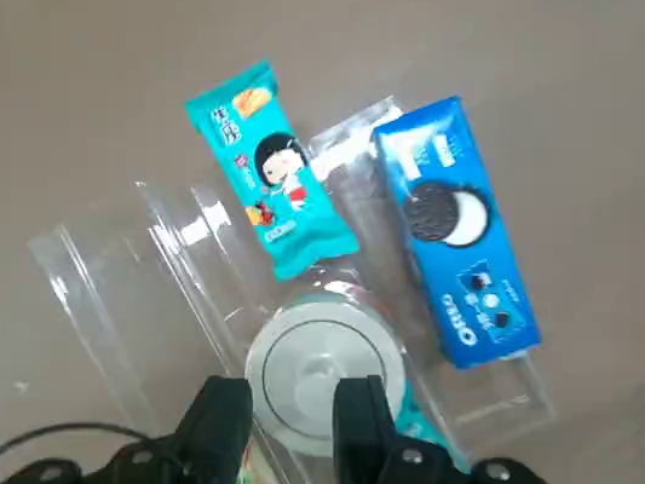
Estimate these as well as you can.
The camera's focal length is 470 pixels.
In three-dimensional space, how far apart are pixel (64, 289) and pixel (263, 57)? Answer in cm.
Answer: Approximately 26.6 centimetres.
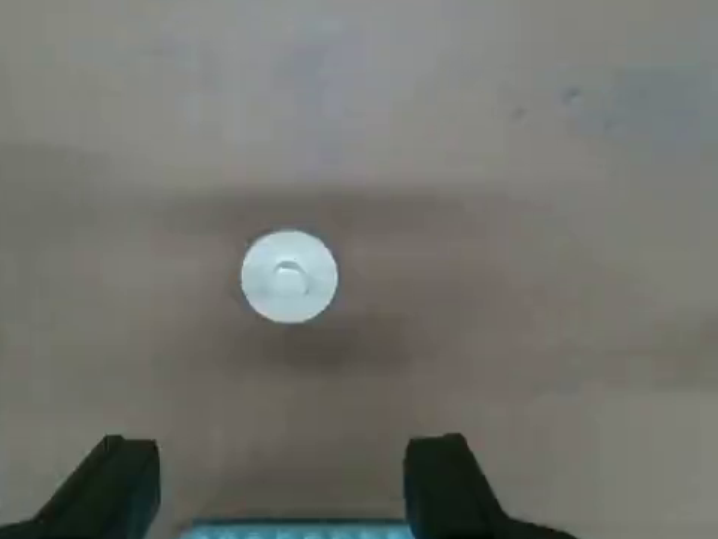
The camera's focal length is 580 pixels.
In three-dimensional space, how far apart are pixel (187, 433) and the metal lid @ (290, 278)? Answer in cm.
Answer: Approximately 13.0 centimetres.
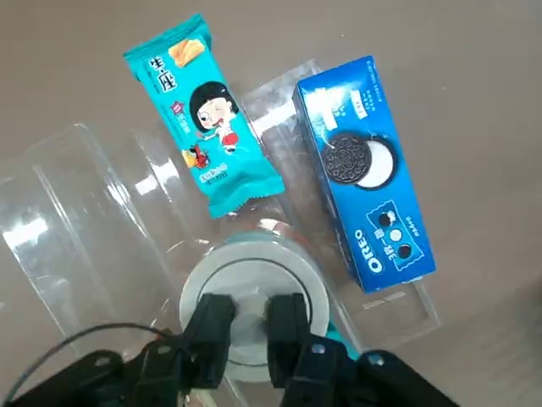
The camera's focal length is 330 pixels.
In three-dimensional space, how far apart are pixel (406, 220) and the metal lid @ (201, 288)? Answer in cm.
Answer: Approximately 17.2 centimetres.
